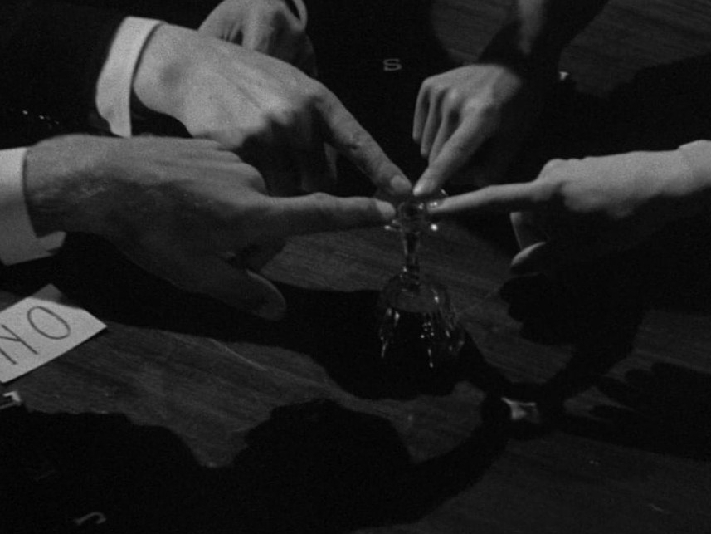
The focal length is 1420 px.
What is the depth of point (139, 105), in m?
0.856
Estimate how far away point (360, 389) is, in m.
0.758
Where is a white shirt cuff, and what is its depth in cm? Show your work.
Location: (122, 74)
Edges: (109, 130), (134, 18)
Size in the image = sqrt((134 - 109)^2 + (130 - 18)^2) = 115 px
True size ≈ 6.9 cm
Depth = focal length * true size / size in the image = 1420 * 6.9 / 115 = 85.2 cm
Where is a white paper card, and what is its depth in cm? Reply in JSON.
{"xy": [27, 334], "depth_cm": 77.6}
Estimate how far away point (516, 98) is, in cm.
86.0
